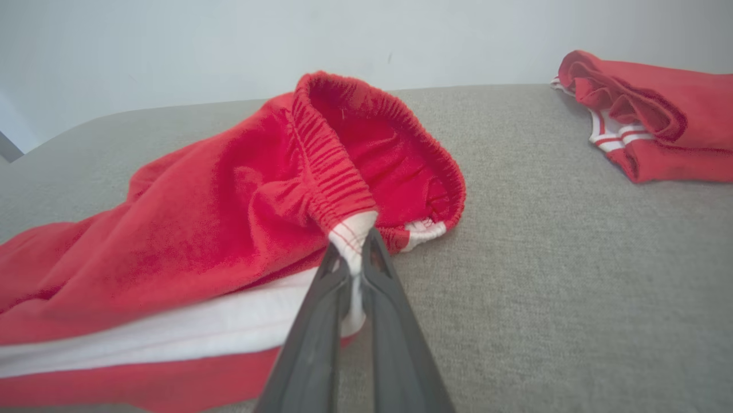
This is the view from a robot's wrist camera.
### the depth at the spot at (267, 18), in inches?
~18.9 in

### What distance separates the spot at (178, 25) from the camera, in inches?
~20.3 in

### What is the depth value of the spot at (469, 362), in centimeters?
~11.5 cm

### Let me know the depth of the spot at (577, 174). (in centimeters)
~18.0 cm

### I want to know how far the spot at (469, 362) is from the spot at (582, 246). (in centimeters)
~8.7 cm

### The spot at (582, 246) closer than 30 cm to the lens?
yes

